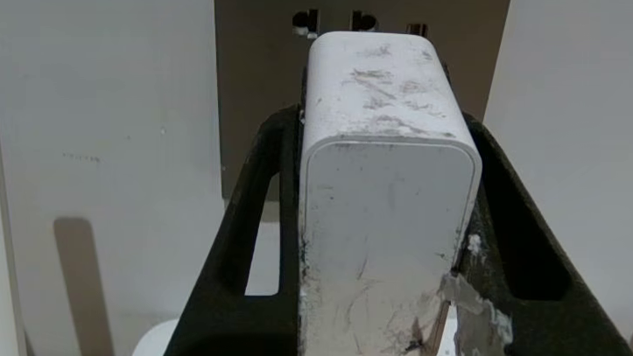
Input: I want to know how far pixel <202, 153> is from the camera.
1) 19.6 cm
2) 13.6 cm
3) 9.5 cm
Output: 1
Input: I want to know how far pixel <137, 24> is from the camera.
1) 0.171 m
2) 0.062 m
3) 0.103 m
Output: 1
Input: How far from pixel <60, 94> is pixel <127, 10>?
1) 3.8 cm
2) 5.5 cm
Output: 1
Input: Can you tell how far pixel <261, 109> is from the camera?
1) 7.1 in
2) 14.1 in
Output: 1
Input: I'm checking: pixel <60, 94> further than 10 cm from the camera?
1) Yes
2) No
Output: 1
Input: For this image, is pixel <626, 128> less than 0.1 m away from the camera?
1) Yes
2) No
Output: 2
